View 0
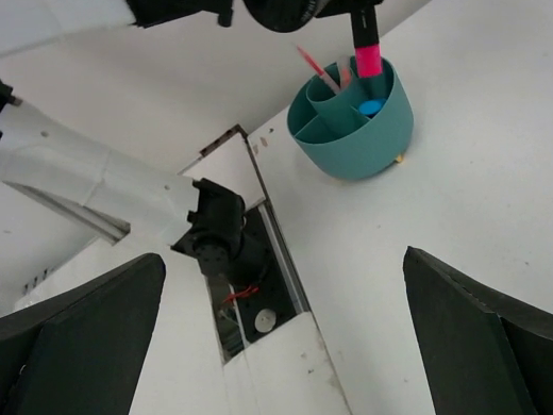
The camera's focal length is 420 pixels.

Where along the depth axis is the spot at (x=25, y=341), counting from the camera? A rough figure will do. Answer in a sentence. The depth at the spot at (x=25, y=341) is 79 mm.
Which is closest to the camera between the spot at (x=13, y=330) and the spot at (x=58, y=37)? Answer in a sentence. Looking at the spot at (x=13, y=330) and the spot at (x=58, y=37), the camera sits closer to the spot at (x=13, y=330).
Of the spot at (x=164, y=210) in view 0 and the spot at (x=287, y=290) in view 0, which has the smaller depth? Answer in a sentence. Of the spot at (x=164, y=210) in view 0 and the spot at (x=287, y=290) in view 0, the lower depth value goes to the spot at (x=164, y=210) in view 0.
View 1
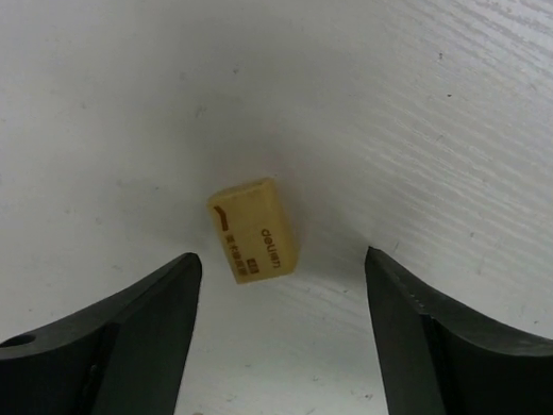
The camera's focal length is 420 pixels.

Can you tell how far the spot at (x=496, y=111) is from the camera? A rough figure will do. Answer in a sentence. In camera coordinates, the spot at (x=496, y=111) has a depth of 129 mm.
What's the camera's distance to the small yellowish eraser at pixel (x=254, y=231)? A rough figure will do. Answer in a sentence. Relative to the camera, the small yellowish eraser at pixel (x=254, y=231) sits at a depth of 145 mm.
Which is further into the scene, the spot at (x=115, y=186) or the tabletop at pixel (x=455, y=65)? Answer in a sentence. Comparing how far the spot at (x=115, y=186) and the tabletop at pixel (x=455, y=65) are from the camera, the farther is the spot at (x=115, y=186).
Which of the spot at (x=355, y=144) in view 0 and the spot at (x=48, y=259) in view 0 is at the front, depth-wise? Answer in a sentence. Of the spot at (x=355, y=144) in view 0 and the spot at (x=48, y=259) in view 0, nearest the camera position is the spot at (x=355, y=144) in view 0.
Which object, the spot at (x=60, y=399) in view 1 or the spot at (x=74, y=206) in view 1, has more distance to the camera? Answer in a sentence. Of the spot at (x=60, y=399) in view 1 and the spot at (x=74, y=206) in view 1, the one with the larger depth is the spot at (x=74, y=206) in view 1.
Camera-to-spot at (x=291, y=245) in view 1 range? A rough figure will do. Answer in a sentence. The z-distance from the camera to the spot at (x=291, y=245) in view 1 is 152 mm.
